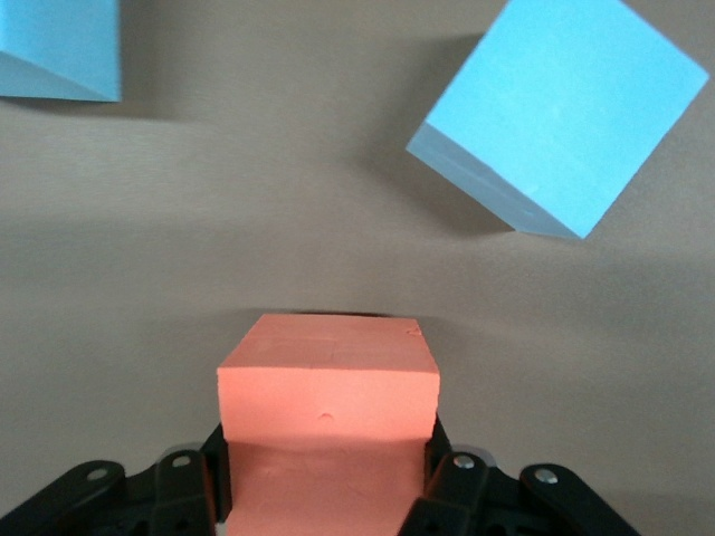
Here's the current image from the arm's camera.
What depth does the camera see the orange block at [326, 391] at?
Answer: 11.8cm
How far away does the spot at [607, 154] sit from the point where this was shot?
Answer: 12.8cm
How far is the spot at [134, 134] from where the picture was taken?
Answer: 18.6cm
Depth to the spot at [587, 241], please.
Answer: 19.1cm
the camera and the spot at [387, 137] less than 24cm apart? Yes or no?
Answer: yes
